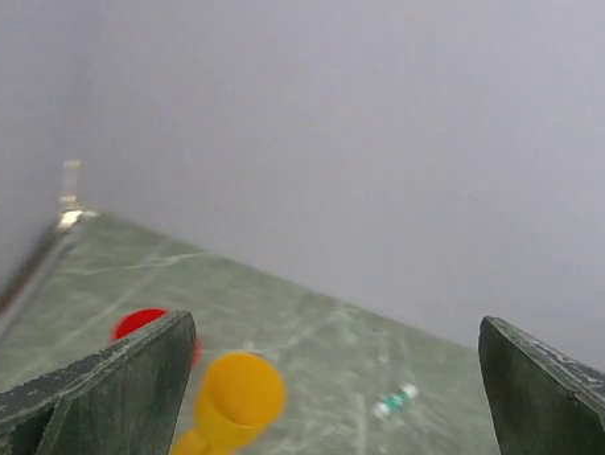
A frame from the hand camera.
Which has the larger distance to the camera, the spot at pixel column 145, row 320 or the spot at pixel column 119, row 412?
The spot at pixel column 145, row 320

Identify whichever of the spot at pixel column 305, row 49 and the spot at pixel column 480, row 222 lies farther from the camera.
The spot at pixel column 480, row 222

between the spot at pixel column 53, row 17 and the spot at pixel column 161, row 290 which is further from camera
The spot at pixel column 161, row 290

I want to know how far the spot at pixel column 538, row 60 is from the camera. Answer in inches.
22.8in

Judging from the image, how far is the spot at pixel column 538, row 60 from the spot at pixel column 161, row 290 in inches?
22.6in

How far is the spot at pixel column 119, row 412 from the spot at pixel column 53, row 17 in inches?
21.5in

